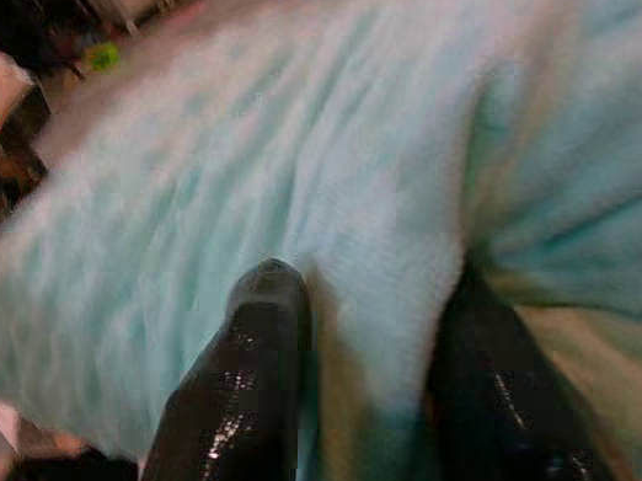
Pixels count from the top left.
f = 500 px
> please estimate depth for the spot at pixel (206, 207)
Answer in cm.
13.2
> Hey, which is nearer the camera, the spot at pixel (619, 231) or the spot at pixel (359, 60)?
spot at pixel (619, 231)
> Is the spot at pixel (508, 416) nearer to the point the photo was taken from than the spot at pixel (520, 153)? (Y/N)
Y
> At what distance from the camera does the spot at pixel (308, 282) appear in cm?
9.3
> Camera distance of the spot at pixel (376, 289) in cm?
7.7
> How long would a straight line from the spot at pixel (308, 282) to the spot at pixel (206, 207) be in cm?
5.1
